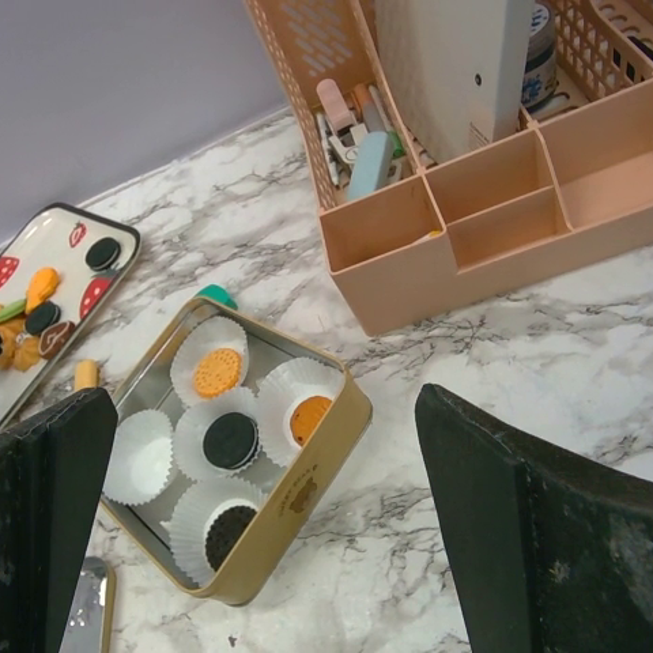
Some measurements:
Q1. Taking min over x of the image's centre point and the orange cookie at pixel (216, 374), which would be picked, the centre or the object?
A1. The object

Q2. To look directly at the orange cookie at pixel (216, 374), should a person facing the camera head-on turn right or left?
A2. Right

